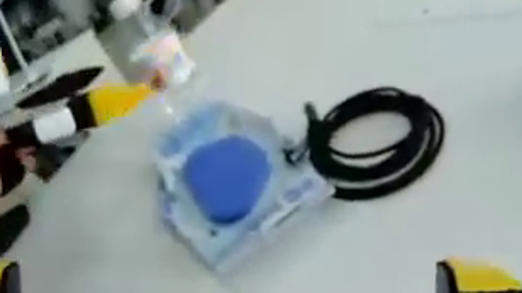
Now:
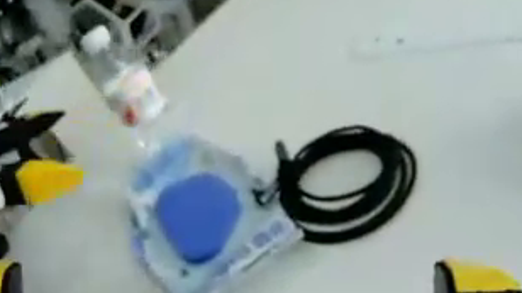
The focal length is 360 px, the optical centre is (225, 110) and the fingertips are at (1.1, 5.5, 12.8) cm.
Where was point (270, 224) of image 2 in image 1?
[301, 181]
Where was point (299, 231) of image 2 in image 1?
[329, 187]
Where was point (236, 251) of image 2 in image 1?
[267, 208]
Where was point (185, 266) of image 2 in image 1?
[214, 227]
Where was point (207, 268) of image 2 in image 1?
[237, 227]
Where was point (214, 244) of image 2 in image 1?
[243, 204]
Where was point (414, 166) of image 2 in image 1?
[442, 126]
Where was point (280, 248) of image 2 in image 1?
[311, 203]
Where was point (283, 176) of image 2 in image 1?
[313, 136]
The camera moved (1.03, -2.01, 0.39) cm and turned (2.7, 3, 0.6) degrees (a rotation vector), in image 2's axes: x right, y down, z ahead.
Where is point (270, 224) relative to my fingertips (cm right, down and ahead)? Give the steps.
In image 1: (301, 181)
Lens distortion: too large to triangulate
Depth by eye ≈ 25.9 cm
Right of the camera ≈ 3.3 cm
Down from the camera ≈ 8.6 cm
Offset = (right, down, depth) - fingertips = (3.3, 8.6, 25.9) - (1.1, 5.5, 12.8) = (2.2, 3.1, 13.1) cm
Between the fingers? no
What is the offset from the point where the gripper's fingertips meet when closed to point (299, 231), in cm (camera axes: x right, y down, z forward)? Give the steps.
In image 1: (329, 187)
Lens distortion: too large to triangulate
Depth by eye ≈ 23.6 cm
Right of the camera ≈ 5.1 cm
Down from the camera ≈ 8.4 cm
Offset = (right, down, depth) - fingertips = (5.1, 8.4, 23.6) - (1.1, 5.5, 12.8) = (4.0, 2.9, 10.8) cm
Between the fingers? no
